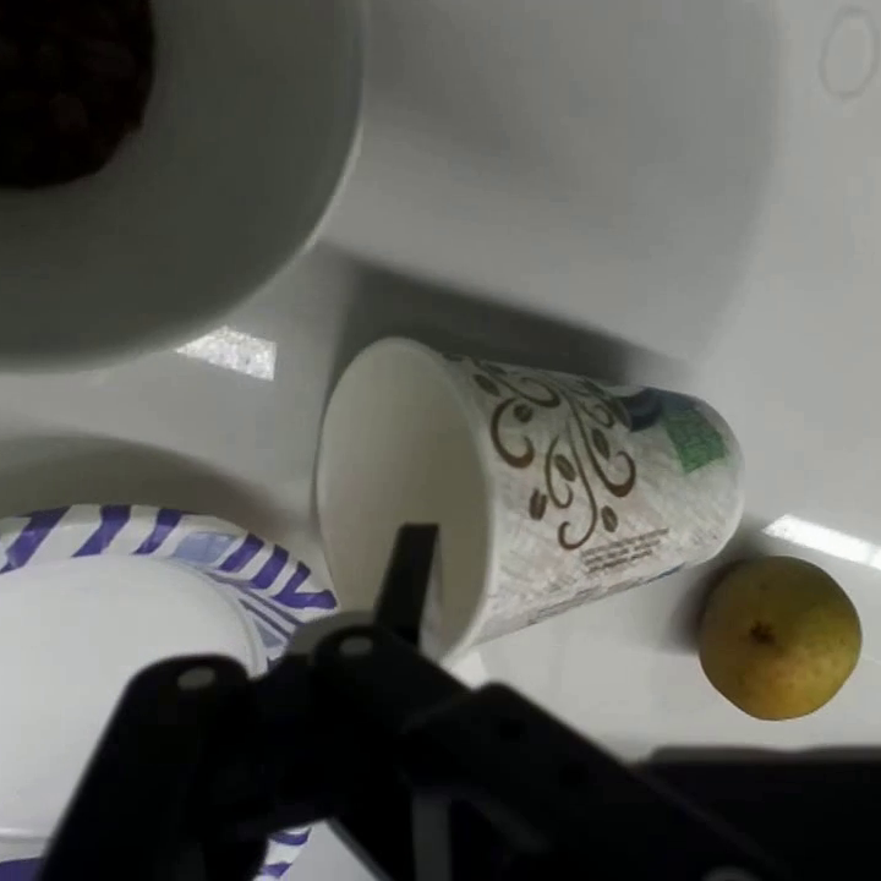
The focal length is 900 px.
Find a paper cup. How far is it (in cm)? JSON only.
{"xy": [596, 488], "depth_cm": 23.5}
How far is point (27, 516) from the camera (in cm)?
21.2
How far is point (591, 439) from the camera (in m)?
0.24
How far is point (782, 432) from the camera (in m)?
0.38
